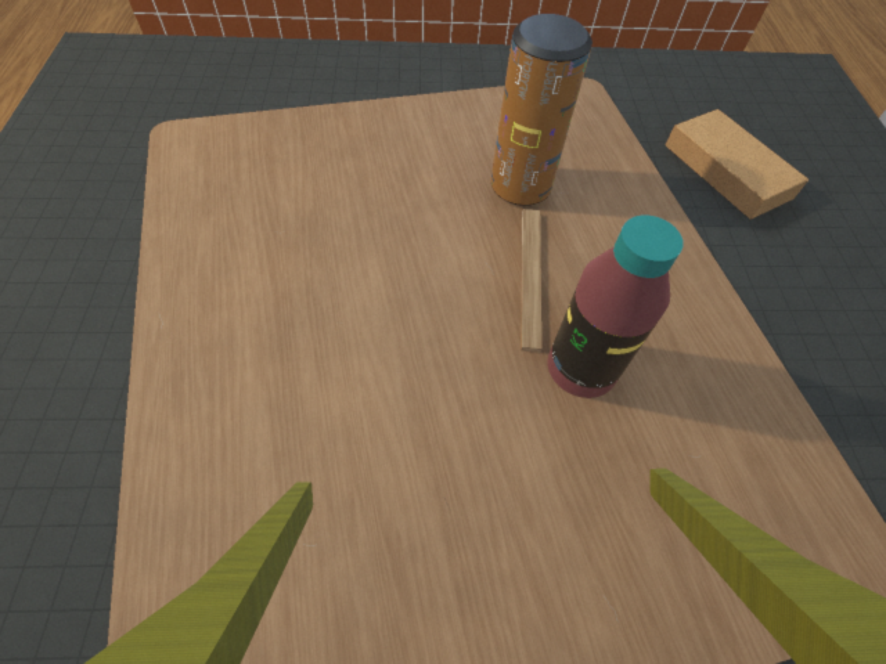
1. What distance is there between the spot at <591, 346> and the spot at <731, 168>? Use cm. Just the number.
26.6
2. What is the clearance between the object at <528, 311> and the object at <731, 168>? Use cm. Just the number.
16.2
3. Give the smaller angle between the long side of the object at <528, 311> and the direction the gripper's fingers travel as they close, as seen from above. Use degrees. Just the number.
83
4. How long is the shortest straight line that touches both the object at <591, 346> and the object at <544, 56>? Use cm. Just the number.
12.8
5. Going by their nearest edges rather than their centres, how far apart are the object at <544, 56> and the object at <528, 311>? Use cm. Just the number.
0.5
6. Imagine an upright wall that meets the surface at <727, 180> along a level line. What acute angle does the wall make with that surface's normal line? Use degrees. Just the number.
89
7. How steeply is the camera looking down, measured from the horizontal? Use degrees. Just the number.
57
